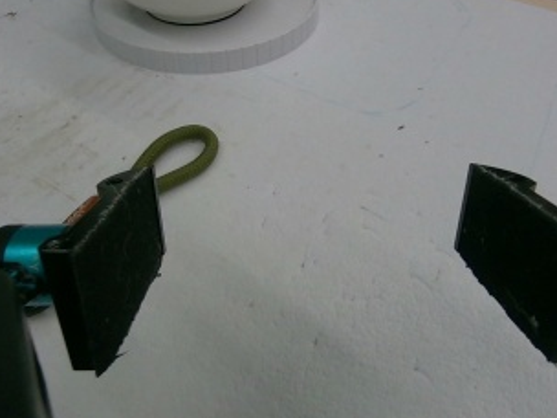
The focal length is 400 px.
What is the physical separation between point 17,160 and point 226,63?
0.131 m

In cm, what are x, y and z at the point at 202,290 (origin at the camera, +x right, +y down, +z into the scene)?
(-3.1, 3.3, 16.2)

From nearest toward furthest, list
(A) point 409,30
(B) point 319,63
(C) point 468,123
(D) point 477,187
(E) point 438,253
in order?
(D) point 477,187
(E) point 438,253
(C) point 468,123
(B) point 319,63
(A) point 409,30

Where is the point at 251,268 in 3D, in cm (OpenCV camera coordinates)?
(-1.1, 2.5, 16.8)

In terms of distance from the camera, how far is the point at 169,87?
24.5 cm

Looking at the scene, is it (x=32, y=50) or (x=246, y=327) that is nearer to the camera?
(x=246, y=327)

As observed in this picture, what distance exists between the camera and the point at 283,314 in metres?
0.156

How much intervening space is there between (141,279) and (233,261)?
0.255 feet

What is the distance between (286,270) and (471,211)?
0.084m

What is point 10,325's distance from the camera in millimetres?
57

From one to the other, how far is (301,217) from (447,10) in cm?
23.4

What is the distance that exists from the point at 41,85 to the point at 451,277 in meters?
0.257

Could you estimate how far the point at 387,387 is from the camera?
14.0 cm

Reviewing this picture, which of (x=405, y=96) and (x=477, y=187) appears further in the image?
(x=405, y=96)

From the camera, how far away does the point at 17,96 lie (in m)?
0.239

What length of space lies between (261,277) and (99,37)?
21.5cm

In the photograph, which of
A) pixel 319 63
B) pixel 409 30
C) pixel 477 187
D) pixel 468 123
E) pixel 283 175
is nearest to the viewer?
pixel 477 187

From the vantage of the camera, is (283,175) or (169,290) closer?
(169,290)

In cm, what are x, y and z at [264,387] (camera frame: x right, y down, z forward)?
(-0.5, 6.3, 13.9)

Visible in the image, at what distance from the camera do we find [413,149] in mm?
213

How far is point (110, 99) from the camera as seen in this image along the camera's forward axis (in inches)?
9.34

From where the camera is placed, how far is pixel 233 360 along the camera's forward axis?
145 millimetres

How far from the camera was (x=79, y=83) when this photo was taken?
0.247 meters
